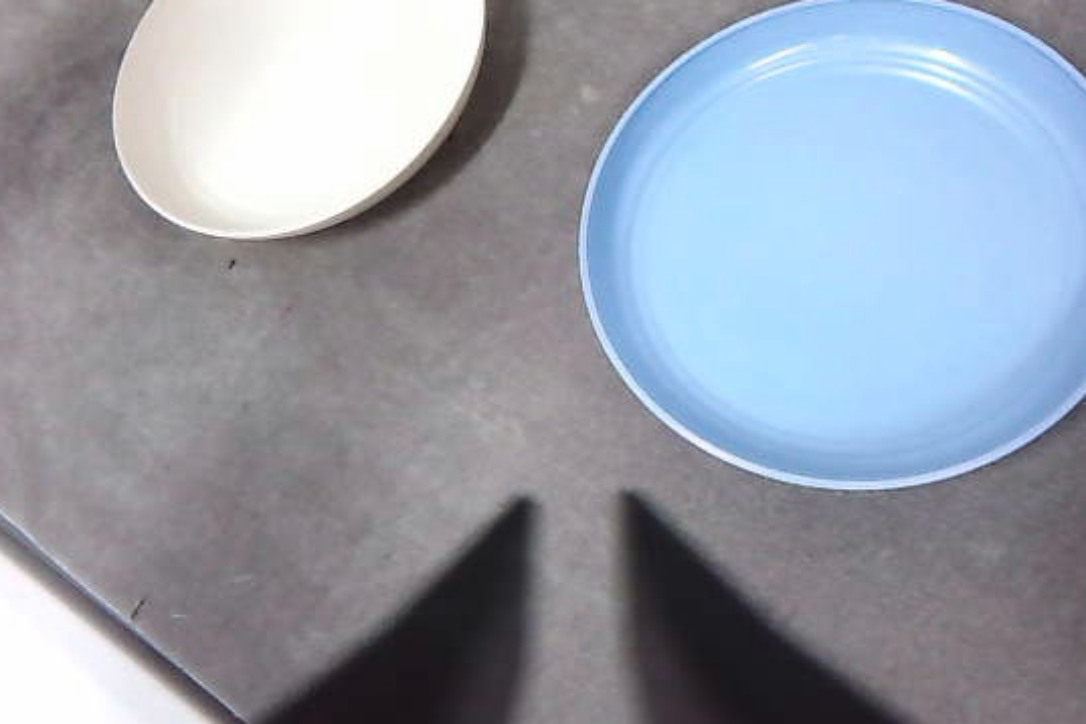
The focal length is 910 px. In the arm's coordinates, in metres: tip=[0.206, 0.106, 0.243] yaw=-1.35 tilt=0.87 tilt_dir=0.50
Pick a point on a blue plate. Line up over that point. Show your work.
Blue plate: at (862, 237)
Spot straight below the gripper: (774, 662)
Gap right in the picture ≈ 0.049 m
Gap up in the picture ≈ 0.152 m
Picture right, in the arm's axes = (cos(yaw), sin(yaw)) = (cos(-1.35), sin(-1.35)) = (0.219, -0.976)
Picture up, in the arm's axes = (-sin(yaw), cos(yaw)) = (0.976, 0.219)
Move = gap right × picture right + gap up × picture up = 0.049 × (0.219, -0.976) + 0.152 × (0.976, 0.219) = (0.159, -0.015) m
New position = tip + move = (0.206, 0.106) + (0.159, -0.015) = (0.365, 0.091) m
Length of the move = √(0.159² + (-0.015)²) = 0.160 m
Already lined up (within 0.02 m)? 0.160 ≥ 0.02, so no
